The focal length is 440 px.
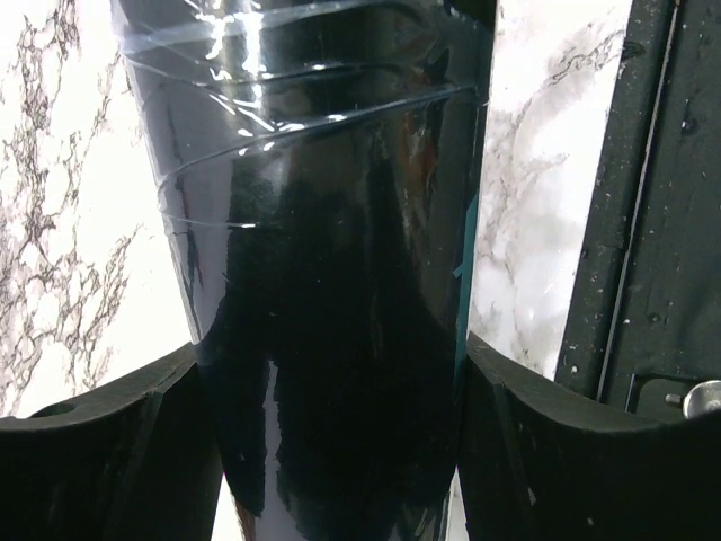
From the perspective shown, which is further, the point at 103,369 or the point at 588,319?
the point at 103,369

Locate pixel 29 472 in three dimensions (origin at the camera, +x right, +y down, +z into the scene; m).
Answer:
(-0.042, 0.025, 0.055)

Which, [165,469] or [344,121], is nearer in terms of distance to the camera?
[344,121]

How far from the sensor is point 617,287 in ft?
0.754

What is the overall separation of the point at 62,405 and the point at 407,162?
0.251 feet

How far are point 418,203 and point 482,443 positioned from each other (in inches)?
2.55

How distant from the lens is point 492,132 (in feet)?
0.794

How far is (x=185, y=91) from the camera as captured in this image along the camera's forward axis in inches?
2.66

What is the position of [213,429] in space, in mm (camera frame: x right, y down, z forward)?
(-40, 41, 116)

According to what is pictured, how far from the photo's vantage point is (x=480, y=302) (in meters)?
0.246

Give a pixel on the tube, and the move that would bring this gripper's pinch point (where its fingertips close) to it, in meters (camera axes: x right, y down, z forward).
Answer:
[327, 282], offset (0.000, -0.018, -0.072)

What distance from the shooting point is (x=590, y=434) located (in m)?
0.057

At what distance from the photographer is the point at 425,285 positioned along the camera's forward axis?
0.083 m

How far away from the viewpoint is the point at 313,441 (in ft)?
0.295

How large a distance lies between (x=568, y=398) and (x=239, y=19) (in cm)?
8.6

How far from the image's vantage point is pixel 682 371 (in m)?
0.220

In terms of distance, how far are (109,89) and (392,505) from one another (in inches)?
13.43

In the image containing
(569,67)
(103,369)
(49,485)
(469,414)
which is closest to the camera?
(49,485)
